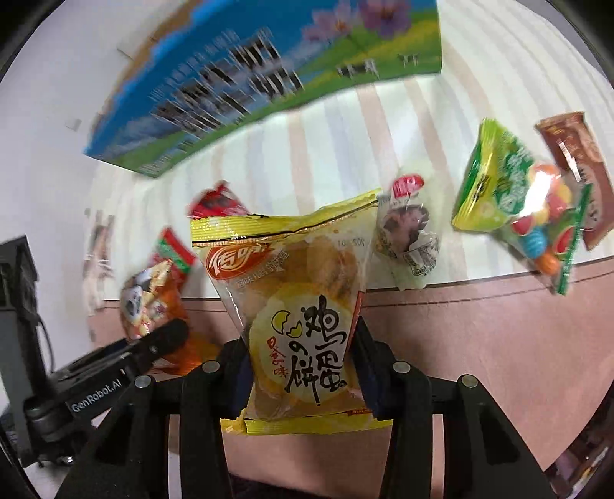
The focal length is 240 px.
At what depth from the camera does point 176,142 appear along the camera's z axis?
0.155 m

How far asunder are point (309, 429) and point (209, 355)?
0.095 meters

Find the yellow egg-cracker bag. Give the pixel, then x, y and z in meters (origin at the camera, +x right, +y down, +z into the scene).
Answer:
[296,307], at (-0.004, 0.020, 0.095)

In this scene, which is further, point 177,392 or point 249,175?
point 249,175

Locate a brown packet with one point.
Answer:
[576, 165]

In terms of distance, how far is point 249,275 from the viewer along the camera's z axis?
92mm

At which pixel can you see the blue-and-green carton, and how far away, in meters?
(269,77), 0.109 meters

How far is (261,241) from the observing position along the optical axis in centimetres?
9.1

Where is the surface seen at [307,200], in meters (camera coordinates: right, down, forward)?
(0.001, -0.036, 0.143)

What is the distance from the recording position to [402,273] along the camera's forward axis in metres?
0.120

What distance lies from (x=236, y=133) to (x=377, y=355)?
0.594 ft

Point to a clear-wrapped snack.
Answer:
(409, 238)

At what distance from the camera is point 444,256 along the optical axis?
112mm

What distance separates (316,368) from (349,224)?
0.208 feet

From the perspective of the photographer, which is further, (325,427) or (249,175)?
(249,175)

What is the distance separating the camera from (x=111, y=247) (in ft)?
0.812

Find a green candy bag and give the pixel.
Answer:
(514, 200)

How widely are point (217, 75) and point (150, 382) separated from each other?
15.3 cm

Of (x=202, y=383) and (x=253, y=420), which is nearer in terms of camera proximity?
(x=202, y=383)

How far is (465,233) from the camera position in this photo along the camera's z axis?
107 millimetres

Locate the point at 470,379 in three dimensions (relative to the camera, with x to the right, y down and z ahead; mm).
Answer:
(64, 47, 68)

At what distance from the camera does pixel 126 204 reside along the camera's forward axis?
237 millimetres
